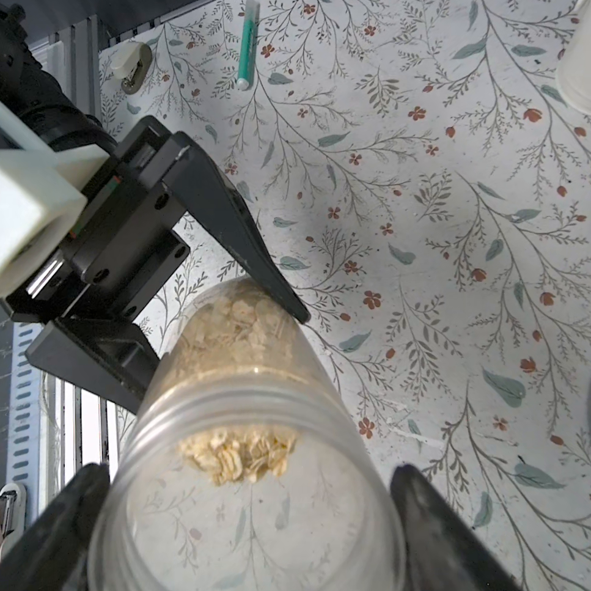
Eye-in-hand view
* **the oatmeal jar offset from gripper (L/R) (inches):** left by 0.3
